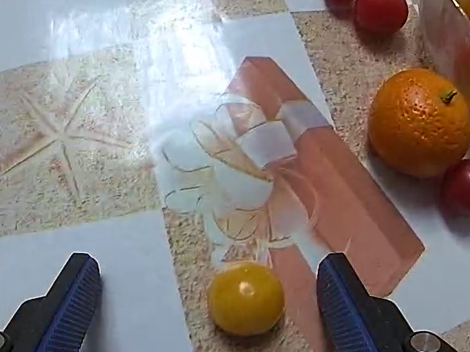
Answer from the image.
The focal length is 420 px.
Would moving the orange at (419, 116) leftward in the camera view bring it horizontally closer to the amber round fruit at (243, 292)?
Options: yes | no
yes
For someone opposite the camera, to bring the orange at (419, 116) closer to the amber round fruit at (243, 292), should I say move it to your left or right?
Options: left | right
right
